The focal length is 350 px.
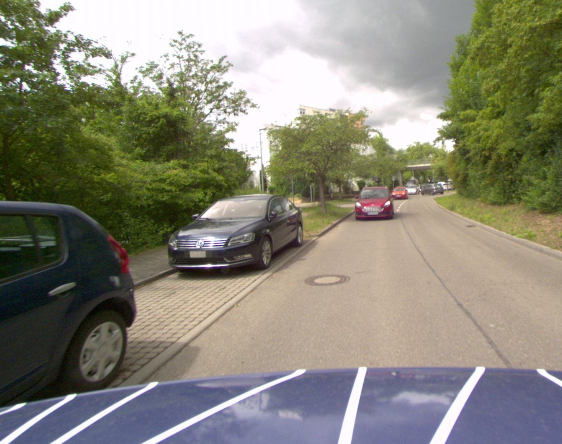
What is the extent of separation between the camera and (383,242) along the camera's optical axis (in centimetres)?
1035

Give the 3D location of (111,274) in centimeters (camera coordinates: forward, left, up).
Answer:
(345, 135, -43)

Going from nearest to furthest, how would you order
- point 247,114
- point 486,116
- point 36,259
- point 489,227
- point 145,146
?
point 36,259 → point 489,227 → point 486,116 → point 145,146 → point 247,114

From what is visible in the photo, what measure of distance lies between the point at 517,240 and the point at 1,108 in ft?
35.3

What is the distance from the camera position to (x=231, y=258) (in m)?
6.40

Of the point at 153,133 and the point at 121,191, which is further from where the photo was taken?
the point at 153,133

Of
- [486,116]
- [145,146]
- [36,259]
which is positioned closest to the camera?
[36,259]

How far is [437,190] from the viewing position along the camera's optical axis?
4341cm

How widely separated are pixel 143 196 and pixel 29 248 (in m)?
10.1

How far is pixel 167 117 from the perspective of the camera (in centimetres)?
1644

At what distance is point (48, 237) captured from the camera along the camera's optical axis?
3.01m

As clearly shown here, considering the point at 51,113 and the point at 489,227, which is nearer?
the point at 51,113

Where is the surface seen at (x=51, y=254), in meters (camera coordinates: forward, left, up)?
(3.00, 1.57, -0.22)

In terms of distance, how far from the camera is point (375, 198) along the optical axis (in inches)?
687

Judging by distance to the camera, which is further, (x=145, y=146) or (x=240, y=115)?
(x=240, y=115)

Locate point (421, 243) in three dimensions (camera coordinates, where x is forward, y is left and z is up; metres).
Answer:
(9.58, -4.13, -0.64)

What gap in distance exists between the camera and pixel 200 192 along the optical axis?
15.6 meters

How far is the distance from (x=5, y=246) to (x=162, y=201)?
10434 mm

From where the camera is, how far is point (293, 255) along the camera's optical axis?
365 inches

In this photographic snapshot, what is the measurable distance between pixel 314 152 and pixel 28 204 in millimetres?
10032

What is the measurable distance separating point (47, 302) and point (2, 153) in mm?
8245

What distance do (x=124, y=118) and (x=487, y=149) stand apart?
13.9 metres

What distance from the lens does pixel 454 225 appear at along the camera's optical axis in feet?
41.9
